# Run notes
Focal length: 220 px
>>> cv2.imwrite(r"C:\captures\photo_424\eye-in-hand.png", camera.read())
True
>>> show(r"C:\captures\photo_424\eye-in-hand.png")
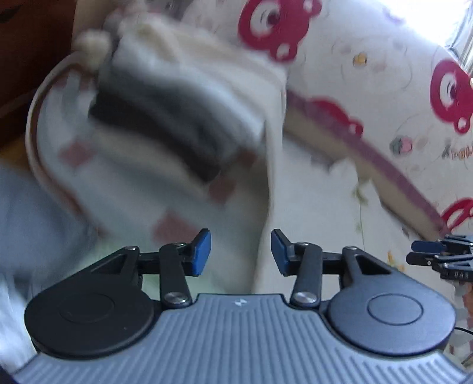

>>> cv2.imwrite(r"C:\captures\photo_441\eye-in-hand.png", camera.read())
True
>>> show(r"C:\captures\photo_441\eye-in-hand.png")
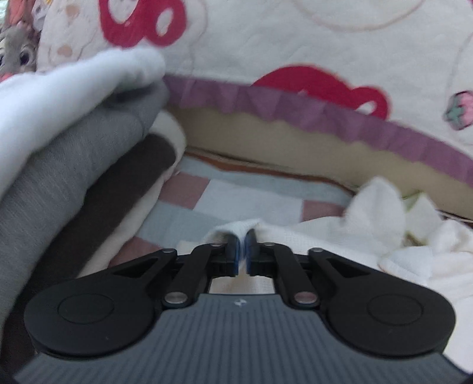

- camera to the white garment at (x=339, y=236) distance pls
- 24.0 centimeters
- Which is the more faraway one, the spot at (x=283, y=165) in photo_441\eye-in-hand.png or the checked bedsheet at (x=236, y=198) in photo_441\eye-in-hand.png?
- the spot at (x=283, y=165) in photo_441\eye-in-hand.png
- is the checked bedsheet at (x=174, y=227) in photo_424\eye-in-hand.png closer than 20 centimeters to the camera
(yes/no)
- no
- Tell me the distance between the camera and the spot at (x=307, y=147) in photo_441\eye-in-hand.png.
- 31.8 centimeters
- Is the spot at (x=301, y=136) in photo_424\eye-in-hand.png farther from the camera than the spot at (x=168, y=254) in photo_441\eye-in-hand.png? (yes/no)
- yes
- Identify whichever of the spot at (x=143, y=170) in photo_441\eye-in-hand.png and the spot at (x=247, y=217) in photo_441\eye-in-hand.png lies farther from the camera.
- the spot at (x=247, y=217) in photo_441\eye-in-hand.png
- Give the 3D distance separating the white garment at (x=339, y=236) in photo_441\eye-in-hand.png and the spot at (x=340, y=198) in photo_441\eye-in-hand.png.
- 8.0 centimeters
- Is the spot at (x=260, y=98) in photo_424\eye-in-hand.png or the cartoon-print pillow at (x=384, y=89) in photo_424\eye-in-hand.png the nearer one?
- the spot at (x=260, y=98) in photo_424\eye-in-hand.png
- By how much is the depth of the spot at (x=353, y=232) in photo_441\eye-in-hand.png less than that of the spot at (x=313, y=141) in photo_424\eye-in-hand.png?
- 43.3 centimeters
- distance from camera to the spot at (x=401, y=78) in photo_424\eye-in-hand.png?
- 44.8 centimeters
